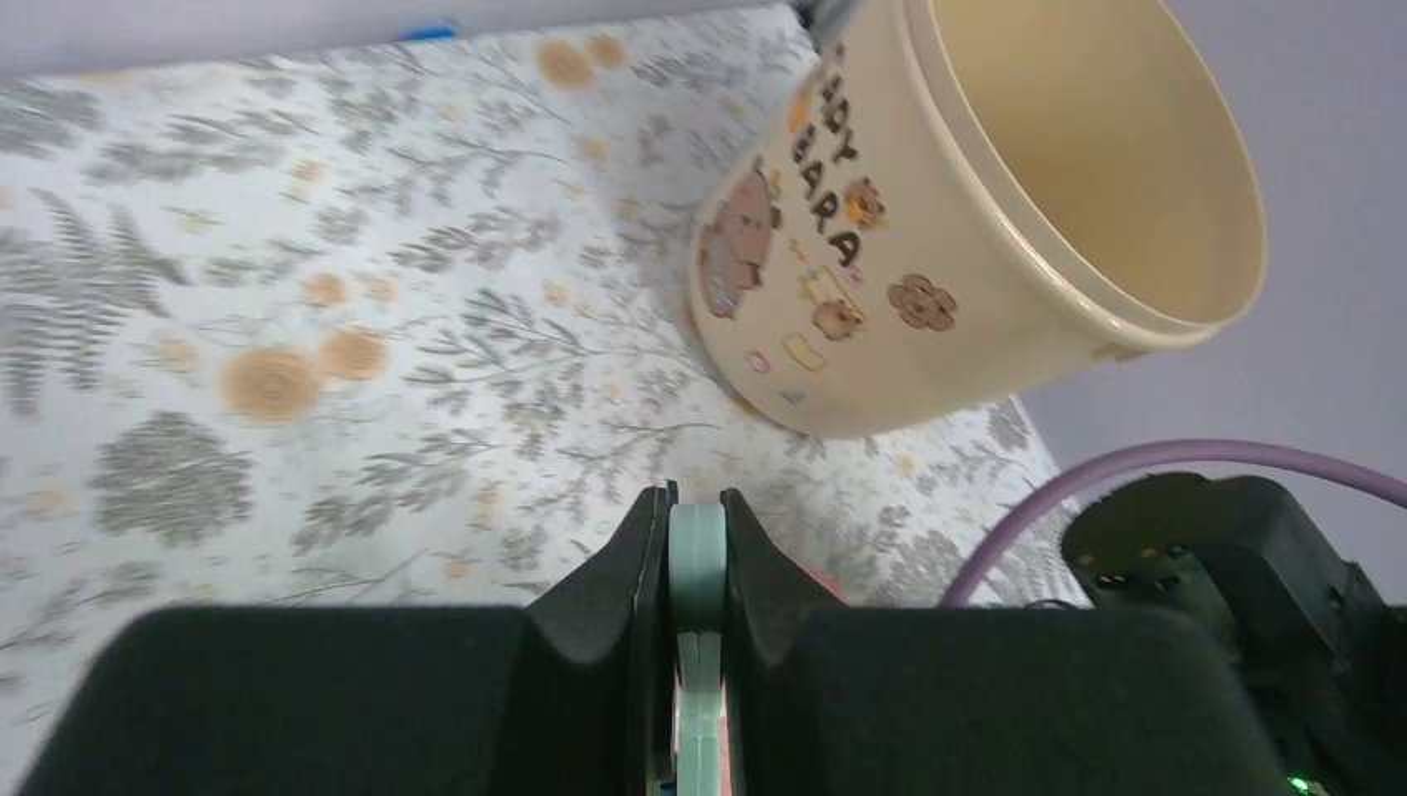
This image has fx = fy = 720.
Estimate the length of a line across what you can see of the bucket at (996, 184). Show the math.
Real size ≈ 31.0 cm
Opposite edges: (689, 269), (1230, 114)
Size in the image = √((1230 - 689)² + (269 - 114)²) = 563 px
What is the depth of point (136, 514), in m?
0.307
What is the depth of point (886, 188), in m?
0.303
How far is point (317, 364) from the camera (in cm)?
36.1
